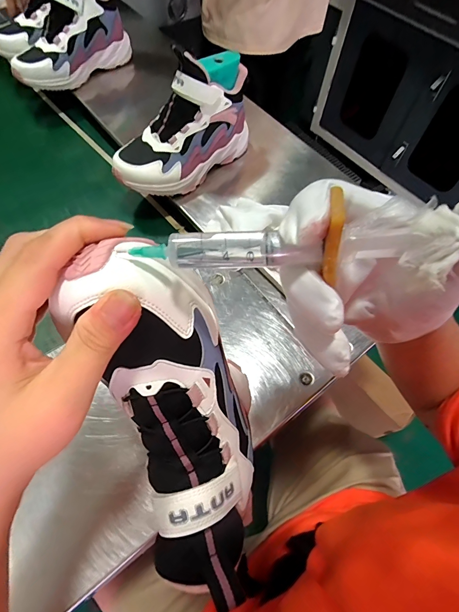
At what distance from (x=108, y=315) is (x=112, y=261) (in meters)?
0.027

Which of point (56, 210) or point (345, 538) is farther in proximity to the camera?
point (56, 210)

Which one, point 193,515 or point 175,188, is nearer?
point 193,515

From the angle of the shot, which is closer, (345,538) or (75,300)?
(75,300)

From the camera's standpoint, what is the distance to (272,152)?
2.041 ft

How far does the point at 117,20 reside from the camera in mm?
661

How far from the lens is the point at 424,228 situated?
0.418 feet

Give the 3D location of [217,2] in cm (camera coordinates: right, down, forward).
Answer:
(-2.8, -72.1, 78.2)

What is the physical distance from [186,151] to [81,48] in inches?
13.90

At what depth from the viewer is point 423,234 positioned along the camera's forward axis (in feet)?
0.417

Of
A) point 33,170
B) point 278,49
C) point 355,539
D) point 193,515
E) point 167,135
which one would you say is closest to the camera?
point 193,515

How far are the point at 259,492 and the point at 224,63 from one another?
0.685 metres

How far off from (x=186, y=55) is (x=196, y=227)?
0.749ft

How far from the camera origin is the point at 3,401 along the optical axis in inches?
5.55

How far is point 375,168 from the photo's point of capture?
1.650m

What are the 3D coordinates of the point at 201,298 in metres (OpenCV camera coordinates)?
(-0.017, -0.005, 0.206)

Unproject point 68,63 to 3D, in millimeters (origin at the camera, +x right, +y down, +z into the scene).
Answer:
(-301, -453, 621)

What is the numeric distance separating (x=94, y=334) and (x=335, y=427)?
0.512 m

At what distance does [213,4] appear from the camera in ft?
2.599

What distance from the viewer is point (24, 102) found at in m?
0.826

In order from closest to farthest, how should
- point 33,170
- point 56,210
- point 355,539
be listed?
point 355,539 → point 56,210 → point 33,170

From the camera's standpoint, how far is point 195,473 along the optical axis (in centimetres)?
19.9

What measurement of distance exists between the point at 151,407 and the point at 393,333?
0.164 meters
